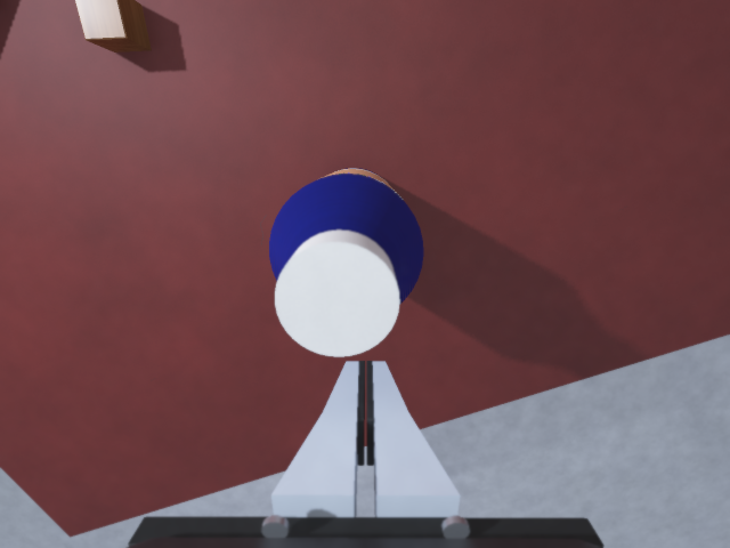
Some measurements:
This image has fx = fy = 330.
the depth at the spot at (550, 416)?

Approx. 1.171 m.

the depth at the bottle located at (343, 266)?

Approx. 0.077 m.

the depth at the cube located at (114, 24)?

Approx. 0.159 m.

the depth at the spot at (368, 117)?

Approx. 0.190 m.

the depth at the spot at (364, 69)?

Approx. 0.182 m.

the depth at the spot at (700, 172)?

Approx. 0.200 m.

